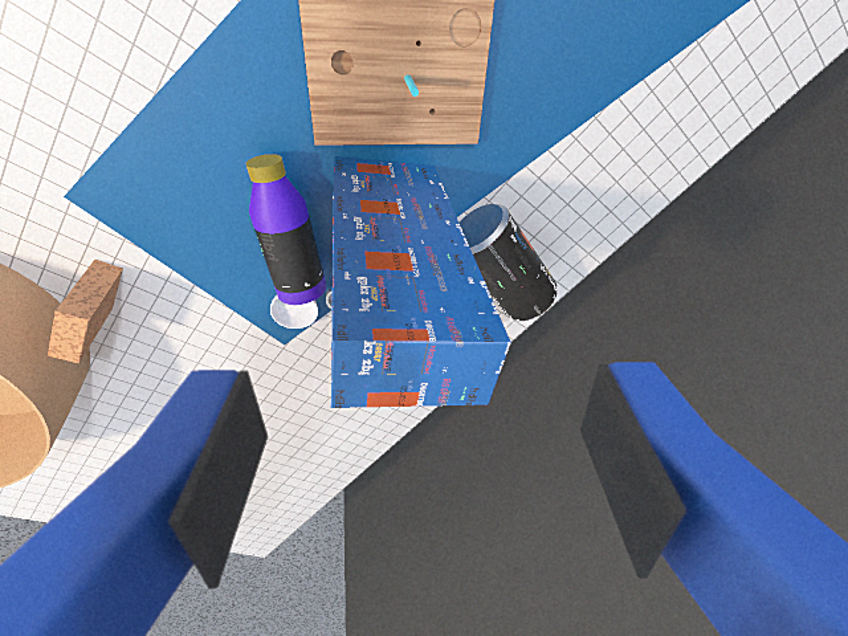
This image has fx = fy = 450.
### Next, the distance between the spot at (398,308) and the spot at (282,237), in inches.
8 inches

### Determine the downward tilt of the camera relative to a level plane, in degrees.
49 deg

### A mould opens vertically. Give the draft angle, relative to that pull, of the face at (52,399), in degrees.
2 deg

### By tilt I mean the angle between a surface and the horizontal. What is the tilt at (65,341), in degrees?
0 deg

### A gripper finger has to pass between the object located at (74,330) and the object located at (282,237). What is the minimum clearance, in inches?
6 inches

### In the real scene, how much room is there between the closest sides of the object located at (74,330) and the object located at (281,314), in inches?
6 inches

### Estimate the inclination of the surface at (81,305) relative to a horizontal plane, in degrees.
90 deg

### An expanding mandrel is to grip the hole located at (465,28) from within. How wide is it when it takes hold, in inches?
1 inch

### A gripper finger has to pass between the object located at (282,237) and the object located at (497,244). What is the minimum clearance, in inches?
5 inches

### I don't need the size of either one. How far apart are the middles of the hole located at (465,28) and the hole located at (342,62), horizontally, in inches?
4 inches

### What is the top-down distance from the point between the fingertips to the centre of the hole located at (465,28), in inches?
3 inches

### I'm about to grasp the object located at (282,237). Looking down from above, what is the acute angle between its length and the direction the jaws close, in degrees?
87 deg

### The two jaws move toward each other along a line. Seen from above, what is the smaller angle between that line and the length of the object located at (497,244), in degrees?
54 deg

